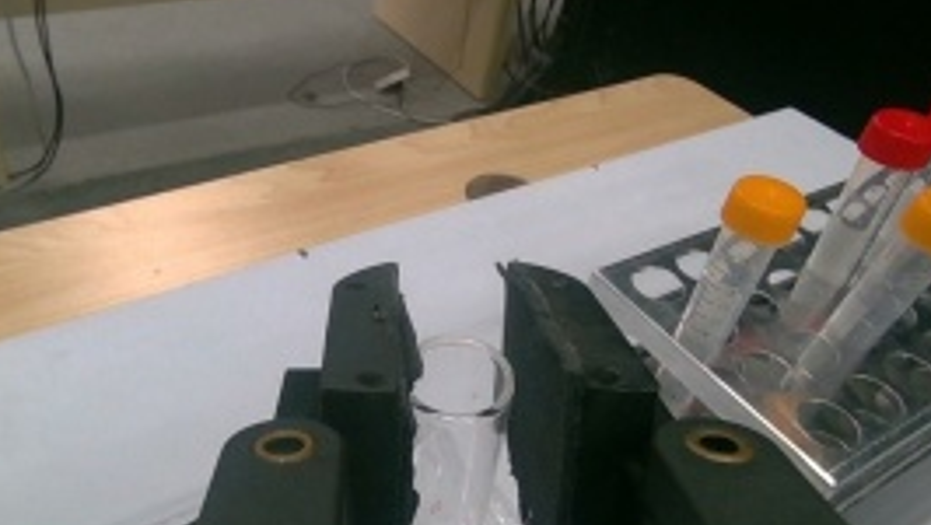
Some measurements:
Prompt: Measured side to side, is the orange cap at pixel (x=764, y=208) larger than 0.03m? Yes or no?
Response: no

